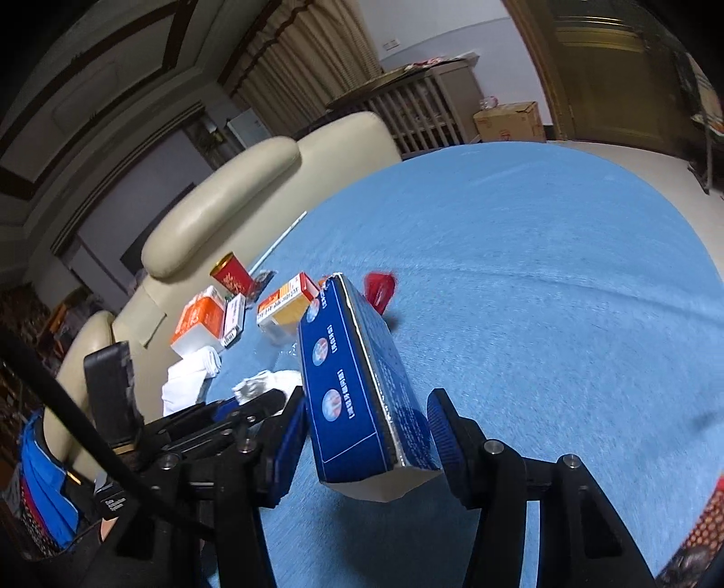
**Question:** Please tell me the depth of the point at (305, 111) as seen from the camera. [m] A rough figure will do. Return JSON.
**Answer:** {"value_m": 2.8}

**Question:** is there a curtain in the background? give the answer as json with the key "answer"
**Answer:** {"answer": "yes"}

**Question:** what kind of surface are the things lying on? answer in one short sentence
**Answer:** they're on a bed-like surface covered in light blue fabric.

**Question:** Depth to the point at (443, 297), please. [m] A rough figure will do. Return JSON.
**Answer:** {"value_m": 0.3}

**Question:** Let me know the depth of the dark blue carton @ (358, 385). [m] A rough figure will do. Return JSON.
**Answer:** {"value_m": 0.1}

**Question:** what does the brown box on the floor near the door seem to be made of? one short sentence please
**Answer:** it seems to be made of cardboard.

